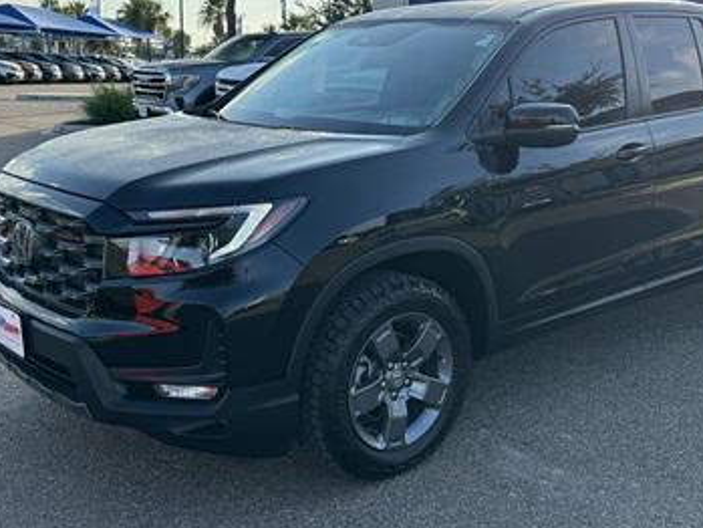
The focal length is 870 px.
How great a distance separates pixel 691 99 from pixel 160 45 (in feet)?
233

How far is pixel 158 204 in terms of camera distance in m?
2.90

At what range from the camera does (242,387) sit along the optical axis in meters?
2.91

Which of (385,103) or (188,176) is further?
(385,103)

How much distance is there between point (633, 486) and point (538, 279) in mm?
926

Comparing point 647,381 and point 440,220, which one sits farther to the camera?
point 647,381

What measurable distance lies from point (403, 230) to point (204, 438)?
99 centimetres

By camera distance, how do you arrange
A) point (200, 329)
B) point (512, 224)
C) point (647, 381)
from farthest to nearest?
point (647, 381) → point (512, 224) → point (200, 329)

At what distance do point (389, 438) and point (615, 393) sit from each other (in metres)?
1.38

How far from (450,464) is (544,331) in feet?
2.47

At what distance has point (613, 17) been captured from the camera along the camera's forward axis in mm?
4046

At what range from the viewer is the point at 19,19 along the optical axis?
149 feet

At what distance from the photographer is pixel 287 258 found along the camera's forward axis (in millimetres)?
2893

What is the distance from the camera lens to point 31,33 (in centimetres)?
4824

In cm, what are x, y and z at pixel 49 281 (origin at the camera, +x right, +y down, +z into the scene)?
(-107, 6, 322)

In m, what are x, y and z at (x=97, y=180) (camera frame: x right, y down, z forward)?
(-0.88, -0.29, 3.11)

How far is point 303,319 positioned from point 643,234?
76.5 inches

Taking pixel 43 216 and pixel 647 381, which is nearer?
pixel 43 216

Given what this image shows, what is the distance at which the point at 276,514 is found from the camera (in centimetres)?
319

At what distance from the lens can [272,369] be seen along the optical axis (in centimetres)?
296

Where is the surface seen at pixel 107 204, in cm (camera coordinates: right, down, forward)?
(-80, -20, 297)

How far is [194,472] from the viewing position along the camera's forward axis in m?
3.51

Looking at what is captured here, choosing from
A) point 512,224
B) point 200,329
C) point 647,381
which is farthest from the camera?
point 647,381
